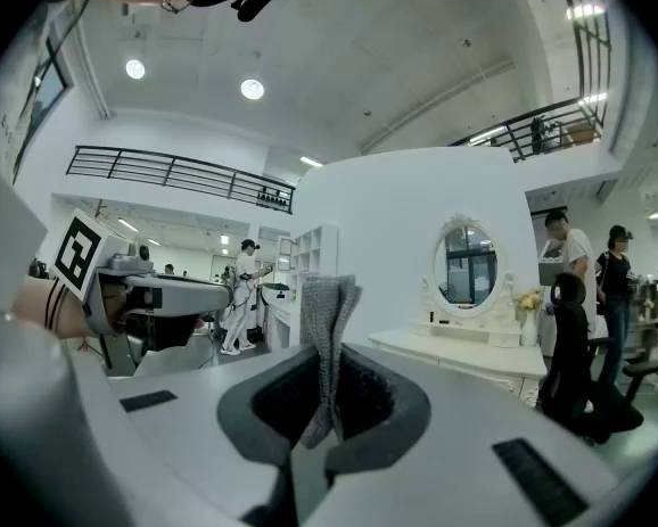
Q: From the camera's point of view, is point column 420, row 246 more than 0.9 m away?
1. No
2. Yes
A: 2.
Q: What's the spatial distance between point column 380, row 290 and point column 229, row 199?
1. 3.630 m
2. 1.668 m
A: 1.
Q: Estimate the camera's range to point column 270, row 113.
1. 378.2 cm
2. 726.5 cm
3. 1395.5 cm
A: 1.
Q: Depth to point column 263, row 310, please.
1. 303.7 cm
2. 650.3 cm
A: 1.
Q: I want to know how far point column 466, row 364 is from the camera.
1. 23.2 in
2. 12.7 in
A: 1.
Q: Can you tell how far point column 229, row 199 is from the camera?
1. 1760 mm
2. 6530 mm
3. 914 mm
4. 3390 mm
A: 4.
